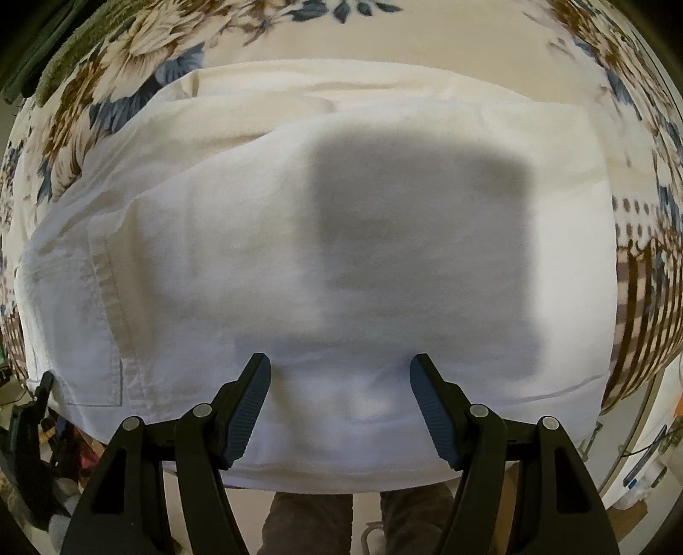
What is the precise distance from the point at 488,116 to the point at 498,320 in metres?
0.112

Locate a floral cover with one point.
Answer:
(427,38)

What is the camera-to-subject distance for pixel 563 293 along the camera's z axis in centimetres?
11.3

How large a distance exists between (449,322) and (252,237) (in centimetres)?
10.1

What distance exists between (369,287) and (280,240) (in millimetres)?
45

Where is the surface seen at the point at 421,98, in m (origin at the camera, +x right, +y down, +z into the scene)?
(0.042, -0.102, 0.106)

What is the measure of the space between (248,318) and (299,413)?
0.189ft

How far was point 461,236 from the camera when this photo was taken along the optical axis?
0.364ft

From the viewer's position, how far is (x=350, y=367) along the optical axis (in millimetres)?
121

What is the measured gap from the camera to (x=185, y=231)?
0.374 feet

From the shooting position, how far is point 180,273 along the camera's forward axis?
4.62 inches

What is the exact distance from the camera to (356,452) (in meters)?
0.128

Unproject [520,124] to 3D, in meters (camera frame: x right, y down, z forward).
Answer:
(0.103, -0.096, 0.100)

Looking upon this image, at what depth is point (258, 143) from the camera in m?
0.107

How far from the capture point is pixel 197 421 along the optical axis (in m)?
0.065
